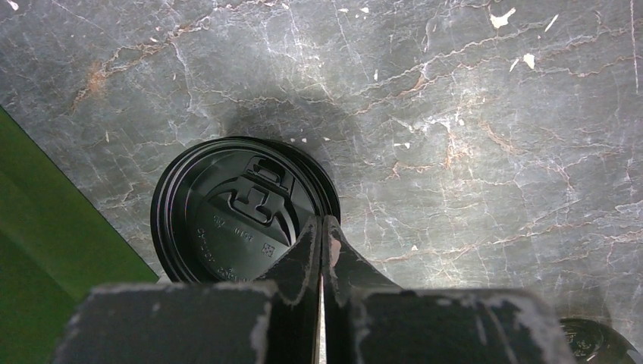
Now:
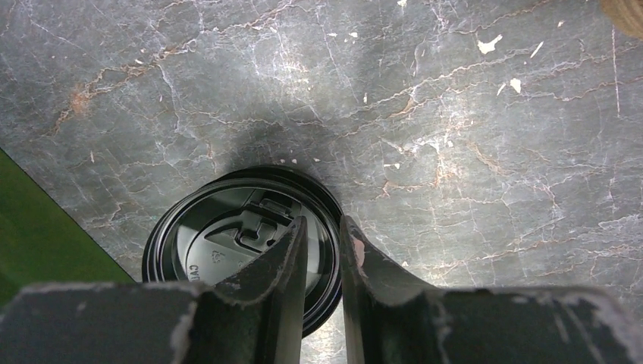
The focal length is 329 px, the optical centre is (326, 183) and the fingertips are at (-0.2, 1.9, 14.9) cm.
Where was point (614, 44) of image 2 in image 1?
[633, 16]
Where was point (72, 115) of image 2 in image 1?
[89, 94]
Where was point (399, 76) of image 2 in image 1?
[410, 52]
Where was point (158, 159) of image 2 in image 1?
[170, 138]
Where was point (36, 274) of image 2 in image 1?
[52, 251]
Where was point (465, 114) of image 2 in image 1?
[476, 91]
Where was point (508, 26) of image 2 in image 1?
out of view
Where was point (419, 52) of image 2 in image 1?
[430, 27]
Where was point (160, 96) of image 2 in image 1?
[173, 75]
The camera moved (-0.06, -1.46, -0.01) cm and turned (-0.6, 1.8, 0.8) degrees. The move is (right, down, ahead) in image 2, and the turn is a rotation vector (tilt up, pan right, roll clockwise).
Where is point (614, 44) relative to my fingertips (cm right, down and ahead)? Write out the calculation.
Match in image 1: (633, 16)
Lens distortion: small
Without the rotation = (633, 16) rotated by (0.6, -1.8, -0.8) degrees = (613, 12)
Parallax in y = 12 − 44 = -32 px
Pixels from centre = 12 − 183 = -171 px
Depth = (focal length × move down − pixels from centre × move ahead) ÷ parallax = (329 × (-1.46) − (-171) × (-0.01)) ÷ (-32) = (-480.34 − 1.71) ÷ (-32) = -482.05 ÷ (-32) = 15.1 cm
Right of the camera ≈ 13.4 cm
Down from the camera ≈ -6.4 cm
Offset = (right, down, depth) − fingertips = (13.4, -6.4, 15.1) − (-0.2, 1.9, 14.9) = (13.6, -8.3, 0.2) cm
Between the fingers? no
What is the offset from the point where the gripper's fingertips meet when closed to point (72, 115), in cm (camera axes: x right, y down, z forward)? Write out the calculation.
Match in image 1: (89, 94)
Lens distortion: small
Without the rotation = (89, 94) rotated by (0.6, -1.8, -0.8) degrees = (71, 92)
Parallax in y = 92 − 115 = -23 px
Pixels from centre = 92 − 183 = -91 px
Depth = (focal length × move down − pixels from centre × move ahead) ÷ parallax = (329 × (-1.46) − (-91) × (-0.01)) ÷ (-23) = (-480.34 − 0.91) ÷ (-23) = -481.25 ÷ (-23) = 20.9 cm
Right of the camera ≈ -16.4 cm
Down from the camera ≈ -4.3 cm
Offset = (right, down, depth) − fingertips = (-16.4, -4.3, 20.9) − (-0.2, 1.9, 14.9) = (-16.2, -6.2, 6.0) cm
Between the fingers? no
